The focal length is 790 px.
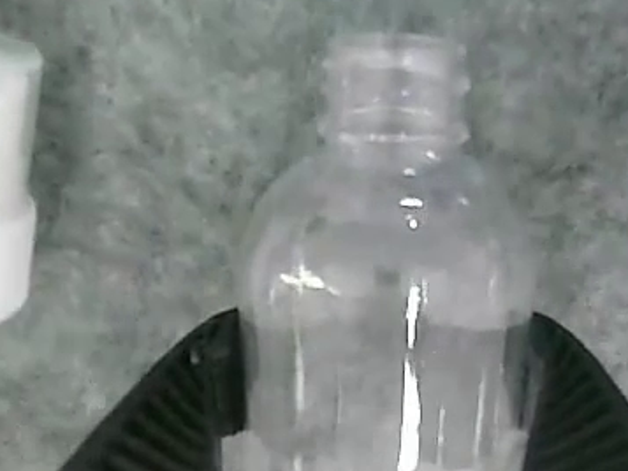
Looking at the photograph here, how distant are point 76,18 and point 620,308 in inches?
4.01

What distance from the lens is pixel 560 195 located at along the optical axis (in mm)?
128

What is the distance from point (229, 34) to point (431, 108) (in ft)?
0.11

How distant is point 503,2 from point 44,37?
71 millimetres

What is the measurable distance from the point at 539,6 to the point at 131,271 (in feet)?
0.27

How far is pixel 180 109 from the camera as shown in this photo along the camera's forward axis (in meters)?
0.13

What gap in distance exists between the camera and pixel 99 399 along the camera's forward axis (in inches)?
6.28

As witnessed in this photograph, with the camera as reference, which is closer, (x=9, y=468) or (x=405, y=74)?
(x=405, y=74)

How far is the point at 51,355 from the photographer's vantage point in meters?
0.16

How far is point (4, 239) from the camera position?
5.17 inches

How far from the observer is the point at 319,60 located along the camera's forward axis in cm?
12.5

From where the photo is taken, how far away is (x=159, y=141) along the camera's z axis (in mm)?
134

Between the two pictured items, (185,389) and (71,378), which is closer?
(185,389)

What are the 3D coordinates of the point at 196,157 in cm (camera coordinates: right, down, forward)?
(-1.9, -1.3, 13.4)

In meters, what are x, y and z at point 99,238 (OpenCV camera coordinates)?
(-0.037, 0.000, 0.144)

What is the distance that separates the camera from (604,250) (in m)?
0.13

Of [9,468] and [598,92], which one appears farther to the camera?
[9,468]
